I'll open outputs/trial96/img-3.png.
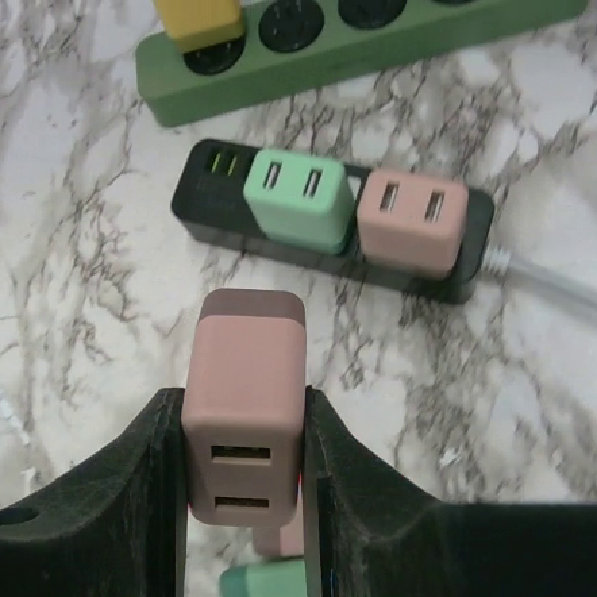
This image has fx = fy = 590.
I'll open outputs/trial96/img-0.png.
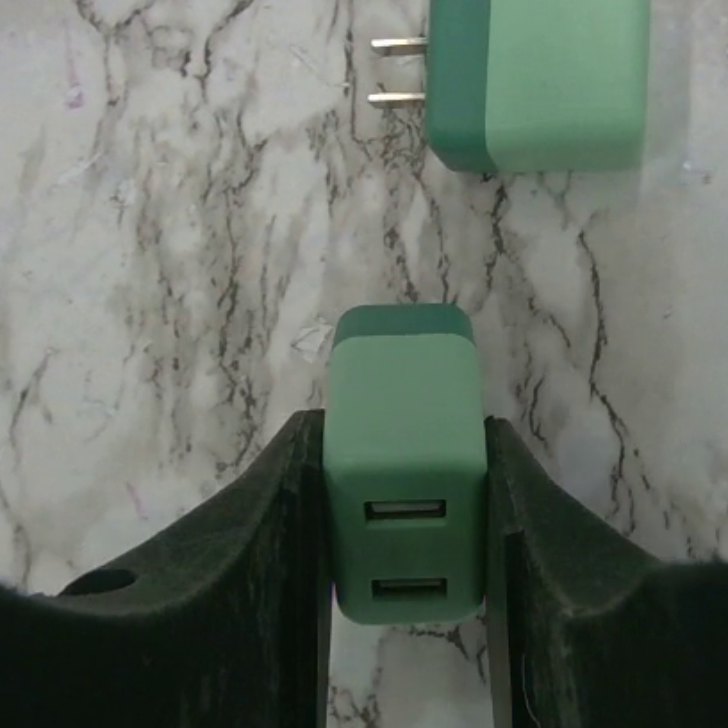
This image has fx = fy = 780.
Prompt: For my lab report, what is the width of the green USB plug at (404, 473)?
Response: 2.5 cm.

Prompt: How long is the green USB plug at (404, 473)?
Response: 5.7 cm.

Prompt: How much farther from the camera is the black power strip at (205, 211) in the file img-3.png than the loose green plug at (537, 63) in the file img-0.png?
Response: 14.7 cm.

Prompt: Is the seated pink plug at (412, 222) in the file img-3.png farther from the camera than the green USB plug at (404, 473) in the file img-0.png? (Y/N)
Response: Y.

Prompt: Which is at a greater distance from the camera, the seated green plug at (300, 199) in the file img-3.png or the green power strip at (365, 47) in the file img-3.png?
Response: The green power strip.

